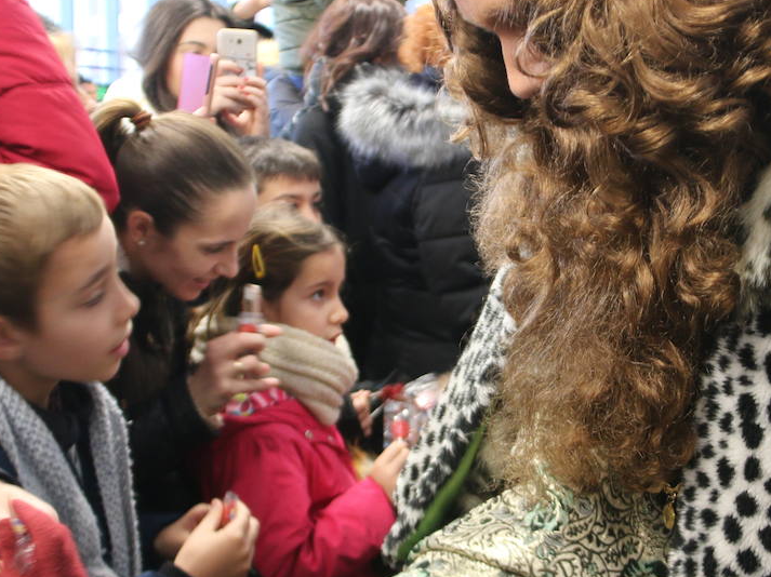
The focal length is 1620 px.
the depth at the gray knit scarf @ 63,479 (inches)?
63.7 in.
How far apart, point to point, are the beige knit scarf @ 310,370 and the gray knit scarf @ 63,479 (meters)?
0.496 m.
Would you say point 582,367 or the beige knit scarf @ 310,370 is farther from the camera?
The beige knit scarf @ 310,370.
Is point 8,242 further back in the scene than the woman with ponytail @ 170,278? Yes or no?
No.
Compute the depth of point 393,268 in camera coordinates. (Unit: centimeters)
264.2 cm.
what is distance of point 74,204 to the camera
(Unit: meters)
1.618 m.
